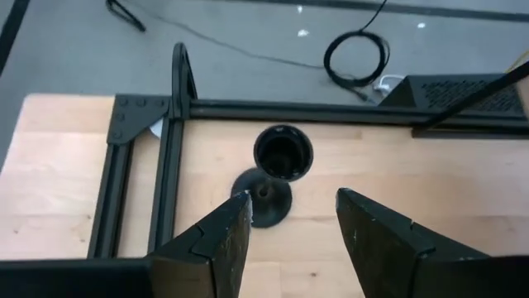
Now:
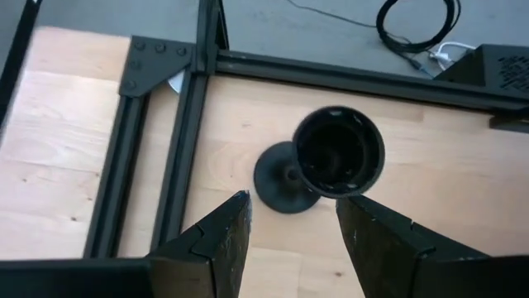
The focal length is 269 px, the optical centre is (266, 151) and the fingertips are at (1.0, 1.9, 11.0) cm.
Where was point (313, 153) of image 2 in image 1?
[270, 159]
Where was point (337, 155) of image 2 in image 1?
[287, 159]
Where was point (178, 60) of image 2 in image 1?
[158, 110]
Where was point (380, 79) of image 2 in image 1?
[325, 108]
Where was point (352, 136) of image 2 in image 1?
[292, 144]
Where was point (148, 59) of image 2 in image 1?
[131, 111]
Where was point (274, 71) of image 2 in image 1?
[239, 112]
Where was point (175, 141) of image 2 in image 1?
[160, 178]
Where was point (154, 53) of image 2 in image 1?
[136, 106]
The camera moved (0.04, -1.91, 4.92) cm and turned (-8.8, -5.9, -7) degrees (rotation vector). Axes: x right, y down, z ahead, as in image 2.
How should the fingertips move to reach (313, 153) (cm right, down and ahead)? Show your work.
Match in image 1: (270, 159)
Lens distortion: small
Without the rotation = (270, 159) rotated by (8.8, 5.9, 7) degrees = (299, 120)
Disparity in y = 120 - 153 = -33 px
Pixels from centre = 120 - 151 = -31 px
Depth = (focal length * move down - pixels from centre * move ahead) / disparity = (269 * (-1.91) - (-31) * 4.92) / (-33) = (-513.79 - (-152.52)) / (-33) = -361.27 / (-33) = 10.9 cm
Right of the camera = (x - centre x) * depth / focal length = (313 - 266) * 10.9 / 269 = 1.9 cm
Down from the camera = (y - centre y) * depth / focal length = (153 - 151) * 10.9 / 269 = 0.1 cm
Offset = (right, down, depth) - fingertips = (1.9, 0.1, 10.9) - (1.0, 1.9, 11.0) = (0.9, -1.8, -0.1) cm
If I closed now, would that point be between the fingertips? maybe
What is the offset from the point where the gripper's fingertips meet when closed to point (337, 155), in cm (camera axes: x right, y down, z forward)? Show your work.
Match in image 1: (287, 159)
Lens distortion: small
Without the rotation = (287, 159) rotated by (8.8, 5.9, 7) degrees = (317, 122)
Disparity in y = 122 - 155 = -33 px
Pixels from centre = 122 - 151 = -29 px
Depth = (focal length * move down - pixels from centre * move ahead) / disparity = (269 * (-1.91) - (-29) * 4.92) / (-33) = (-513.79 - (-142.68)) / (-33) = -371.11 / (-33) = 11.2 cm
Right of the camera = (x - centre x) * depth / focal length = (337 - 266) * 11.2 / 269 = 3.0 cm
Down from the camera = (y - centre y) * depth / focal length = (155 - 151) * 11.2 / 269 = 0.2 cm
Offset = (right, down, depth) - fingertips = (3.0, 0.2, 11.2) - (1.0, 1.9, 11.0) = (2.0, -1.7, 0.2) cm
If I closed now, would that point be between the fingertips? maybe
